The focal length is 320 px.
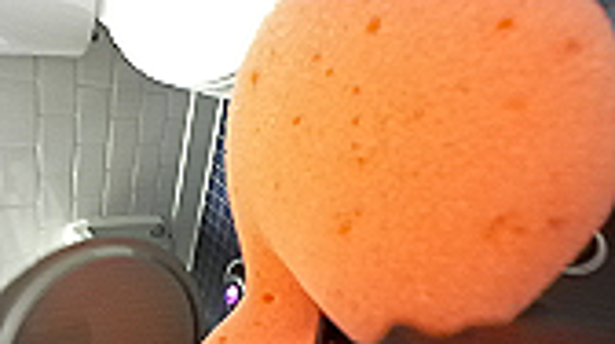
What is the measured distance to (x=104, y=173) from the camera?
0.935 metres

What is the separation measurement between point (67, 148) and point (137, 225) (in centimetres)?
32.8

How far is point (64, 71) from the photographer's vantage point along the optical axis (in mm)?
766

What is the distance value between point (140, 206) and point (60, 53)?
0.561 meters

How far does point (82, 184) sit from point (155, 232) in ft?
0.949

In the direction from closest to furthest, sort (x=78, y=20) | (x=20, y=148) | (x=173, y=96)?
(x=78, y=20) → (x=20, y=148) → (x=173, y=96)

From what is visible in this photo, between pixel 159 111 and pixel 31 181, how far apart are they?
1.215 ft

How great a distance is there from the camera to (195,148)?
109.9 cm

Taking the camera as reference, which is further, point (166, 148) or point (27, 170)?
point (166, 148)

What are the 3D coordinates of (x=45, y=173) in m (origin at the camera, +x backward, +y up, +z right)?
(-0.827, 0.003, -0.659)

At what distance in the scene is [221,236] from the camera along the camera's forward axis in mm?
1142

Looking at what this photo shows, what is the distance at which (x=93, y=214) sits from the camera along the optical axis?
95.9cm

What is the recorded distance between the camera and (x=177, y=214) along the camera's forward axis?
1.146m

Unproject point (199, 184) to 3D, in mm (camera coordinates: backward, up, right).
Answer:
(-1160, -36, -360)

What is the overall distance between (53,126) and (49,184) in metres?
0.163

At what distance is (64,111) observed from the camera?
799 mm

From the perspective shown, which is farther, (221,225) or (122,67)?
(221,225)

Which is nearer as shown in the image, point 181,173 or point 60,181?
point 60,181

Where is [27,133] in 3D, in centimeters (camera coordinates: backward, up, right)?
(-76.3, 10.0, -65.3)

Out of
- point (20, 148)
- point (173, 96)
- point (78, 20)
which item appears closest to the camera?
point (78, 20)

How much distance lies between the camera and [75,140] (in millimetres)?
843

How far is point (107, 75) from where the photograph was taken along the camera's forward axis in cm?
83.6

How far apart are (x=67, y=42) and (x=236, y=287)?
1.891ft
